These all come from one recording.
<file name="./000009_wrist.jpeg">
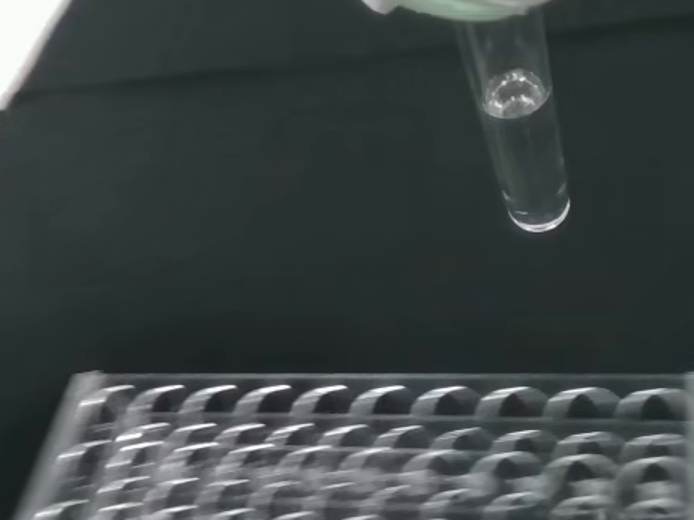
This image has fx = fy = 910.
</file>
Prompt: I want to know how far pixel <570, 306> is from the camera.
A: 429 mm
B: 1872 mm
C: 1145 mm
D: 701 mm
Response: A

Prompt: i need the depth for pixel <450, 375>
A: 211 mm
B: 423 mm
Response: B

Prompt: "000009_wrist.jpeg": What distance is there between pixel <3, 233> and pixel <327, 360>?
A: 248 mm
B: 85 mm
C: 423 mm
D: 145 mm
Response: A

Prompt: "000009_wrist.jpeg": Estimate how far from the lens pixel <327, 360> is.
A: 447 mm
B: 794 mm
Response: A

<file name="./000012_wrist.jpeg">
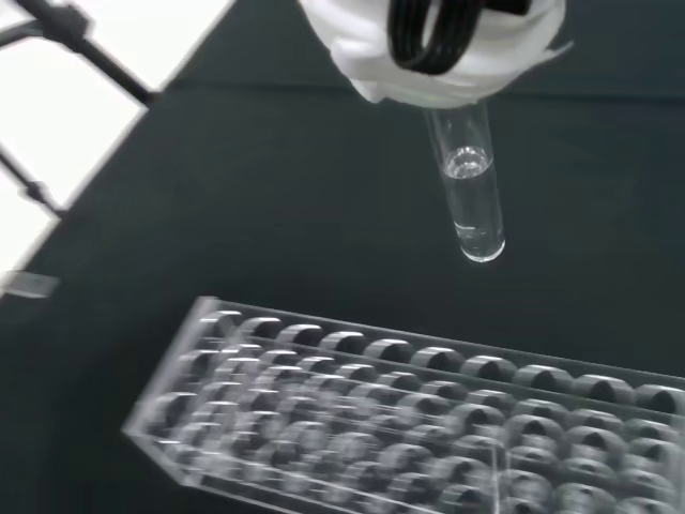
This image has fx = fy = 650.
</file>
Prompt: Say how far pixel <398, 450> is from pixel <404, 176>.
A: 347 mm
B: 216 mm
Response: B

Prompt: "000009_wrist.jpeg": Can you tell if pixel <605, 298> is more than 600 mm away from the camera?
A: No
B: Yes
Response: A

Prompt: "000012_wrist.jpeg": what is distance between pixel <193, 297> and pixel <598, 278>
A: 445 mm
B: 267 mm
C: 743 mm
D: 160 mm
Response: B

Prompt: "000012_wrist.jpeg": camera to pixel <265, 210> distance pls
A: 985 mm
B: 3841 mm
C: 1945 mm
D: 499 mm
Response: D

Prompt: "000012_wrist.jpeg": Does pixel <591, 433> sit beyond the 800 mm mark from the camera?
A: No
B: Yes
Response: A

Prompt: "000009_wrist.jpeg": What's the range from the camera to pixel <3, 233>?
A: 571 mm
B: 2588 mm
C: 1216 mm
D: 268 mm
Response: A

